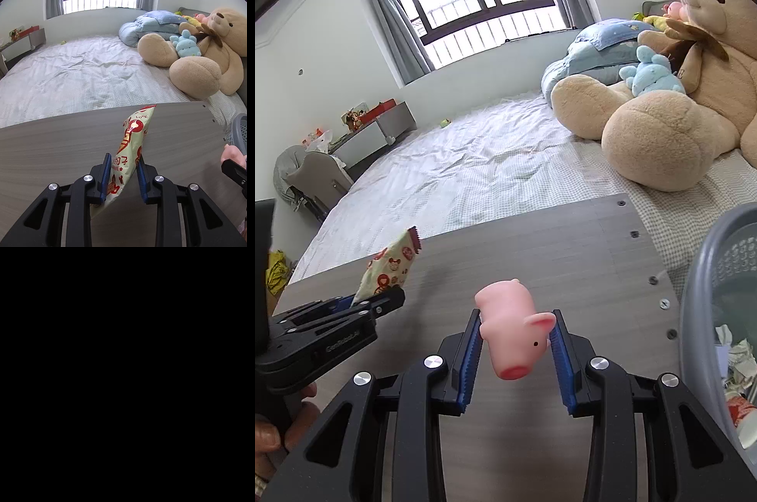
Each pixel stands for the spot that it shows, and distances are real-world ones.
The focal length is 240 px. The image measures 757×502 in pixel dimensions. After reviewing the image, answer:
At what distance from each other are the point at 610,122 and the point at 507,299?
38.4cm

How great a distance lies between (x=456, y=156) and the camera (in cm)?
76.7

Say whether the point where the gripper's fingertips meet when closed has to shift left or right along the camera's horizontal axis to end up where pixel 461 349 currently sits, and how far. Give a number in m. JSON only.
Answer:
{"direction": "left", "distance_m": 0.024}

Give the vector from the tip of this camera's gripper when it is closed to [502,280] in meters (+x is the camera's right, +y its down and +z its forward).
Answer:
(-0.009, -0.018, 0.081)

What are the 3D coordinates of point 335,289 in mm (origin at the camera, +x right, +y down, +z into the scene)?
(-276, 57, 305)

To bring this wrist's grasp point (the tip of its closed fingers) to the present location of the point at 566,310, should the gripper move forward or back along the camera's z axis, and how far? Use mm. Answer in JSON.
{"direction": "forward", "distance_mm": 41}

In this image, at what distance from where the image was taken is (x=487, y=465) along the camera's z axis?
4.16 inches

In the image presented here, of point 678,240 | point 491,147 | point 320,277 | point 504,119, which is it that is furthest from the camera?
point 504,119

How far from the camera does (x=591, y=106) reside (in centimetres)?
47.4

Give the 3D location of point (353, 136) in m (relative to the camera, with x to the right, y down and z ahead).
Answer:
(-0.994, -0.756, 1.180)

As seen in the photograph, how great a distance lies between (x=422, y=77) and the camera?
1.279 metres

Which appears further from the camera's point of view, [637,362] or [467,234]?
[467,234]

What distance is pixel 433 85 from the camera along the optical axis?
4.365 ft

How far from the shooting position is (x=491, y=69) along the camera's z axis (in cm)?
124.6

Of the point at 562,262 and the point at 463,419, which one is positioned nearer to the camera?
the point at 463,419

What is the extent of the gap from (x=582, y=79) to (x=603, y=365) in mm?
643

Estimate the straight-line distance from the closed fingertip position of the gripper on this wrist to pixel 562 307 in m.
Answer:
0.056

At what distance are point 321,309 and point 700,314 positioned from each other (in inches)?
11.21

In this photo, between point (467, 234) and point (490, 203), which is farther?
point (490, 203)

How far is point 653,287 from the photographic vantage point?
15.3 cm

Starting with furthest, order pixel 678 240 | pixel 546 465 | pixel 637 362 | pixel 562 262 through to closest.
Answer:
1. pixel 678 240
2. pixel 562 262
3. pixel 637 362
4. pixel 546 465

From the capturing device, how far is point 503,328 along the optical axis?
0.311 feet

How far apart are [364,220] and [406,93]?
50.50 inches

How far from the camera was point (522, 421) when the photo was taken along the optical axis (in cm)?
12.3

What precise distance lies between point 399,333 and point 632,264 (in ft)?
0.719

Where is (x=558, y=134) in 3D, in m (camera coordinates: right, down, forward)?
(0.155, -0.357, 0.652)

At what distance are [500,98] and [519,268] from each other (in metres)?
1.570
